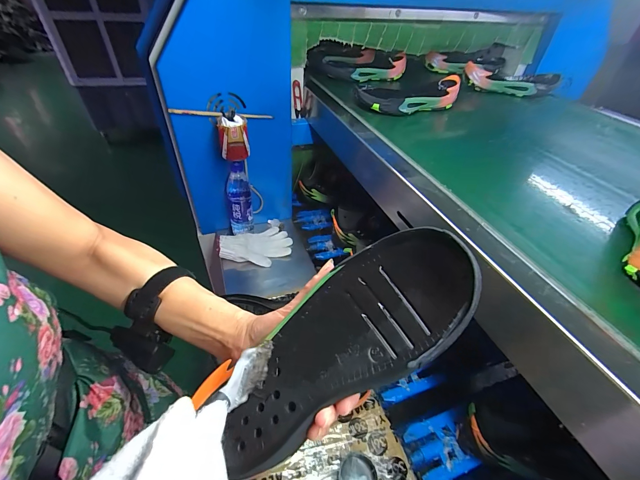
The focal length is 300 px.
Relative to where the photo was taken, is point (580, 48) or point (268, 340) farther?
point (580, 48)

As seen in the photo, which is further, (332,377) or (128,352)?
(128,352)

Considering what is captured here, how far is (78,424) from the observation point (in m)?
0.275

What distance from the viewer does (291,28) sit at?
0.661m

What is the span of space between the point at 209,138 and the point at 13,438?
2.133 ft

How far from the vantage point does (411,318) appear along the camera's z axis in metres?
0.226

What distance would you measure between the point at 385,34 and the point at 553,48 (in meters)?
0.544

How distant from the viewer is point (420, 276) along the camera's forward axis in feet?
0.748

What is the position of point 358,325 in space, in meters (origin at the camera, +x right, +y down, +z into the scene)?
(0.031, 0.070, 0.246)

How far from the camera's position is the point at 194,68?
86.0 centimetres

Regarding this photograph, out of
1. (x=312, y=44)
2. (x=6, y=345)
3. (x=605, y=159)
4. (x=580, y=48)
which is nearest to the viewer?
(x=6, y=345)

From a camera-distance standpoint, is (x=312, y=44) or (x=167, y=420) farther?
(x=312, y=44)

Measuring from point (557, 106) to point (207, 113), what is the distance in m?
0.851

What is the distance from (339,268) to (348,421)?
409 mm

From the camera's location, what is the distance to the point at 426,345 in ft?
0.689

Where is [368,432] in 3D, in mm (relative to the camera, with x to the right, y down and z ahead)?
(85, 334, 522)

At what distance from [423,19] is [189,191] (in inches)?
29.08

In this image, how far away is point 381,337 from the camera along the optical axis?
233mm

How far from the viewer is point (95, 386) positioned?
1.046ft

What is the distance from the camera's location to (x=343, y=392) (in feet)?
0.728

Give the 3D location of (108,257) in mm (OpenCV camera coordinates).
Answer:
(-229, 19, 325)

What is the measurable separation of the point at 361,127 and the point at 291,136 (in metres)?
0.271

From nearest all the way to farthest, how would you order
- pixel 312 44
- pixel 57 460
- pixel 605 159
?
pixel 57 460 → pixel 605 159 → pixel 312 44
